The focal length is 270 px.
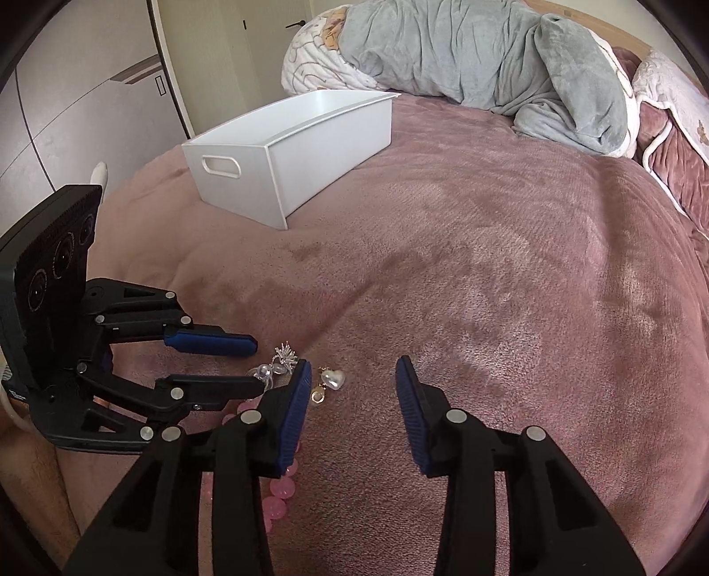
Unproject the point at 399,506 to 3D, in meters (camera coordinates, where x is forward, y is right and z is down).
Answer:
(0.091, 0.019, 0.092)

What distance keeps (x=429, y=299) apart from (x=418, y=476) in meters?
0.108

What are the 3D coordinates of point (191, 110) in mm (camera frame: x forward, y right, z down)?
(1532, -1315, -1486)

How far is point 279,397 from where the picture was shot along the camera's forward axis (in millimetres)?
91

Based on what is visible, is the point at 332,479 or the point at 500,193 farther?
the point at 500,193

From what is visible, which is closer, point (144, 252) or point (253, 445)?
point (253, 445)

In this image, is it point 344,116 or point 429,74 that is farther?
point 429,74

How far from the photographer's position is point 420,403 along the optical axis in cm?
8.4

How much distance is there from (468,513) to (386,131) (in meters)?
0.460

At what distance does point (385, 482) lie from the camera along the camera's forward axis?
100 millimetres

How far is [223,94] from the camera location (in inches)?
65.28

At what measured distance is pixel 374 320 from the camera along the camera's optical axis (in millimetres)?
170

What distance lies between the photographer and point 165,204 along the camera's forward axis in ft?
1.145

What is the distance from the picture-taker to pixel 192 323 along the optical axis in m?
0.147

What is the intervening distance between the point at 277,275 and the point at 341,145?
19.9 centimetres

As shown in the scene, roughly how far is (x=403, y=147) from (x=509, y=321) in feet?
1.111

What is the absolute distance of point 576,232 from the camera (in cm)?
18.6

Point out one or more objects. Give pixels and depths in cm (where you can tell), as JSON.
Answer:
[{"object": "white bin", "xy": [306, 146], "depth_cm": 25.5}, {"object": "grey duvet", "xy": [478, 58]}, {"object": "pearl heart earring", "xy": [333, 378], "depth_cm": 14.1}]
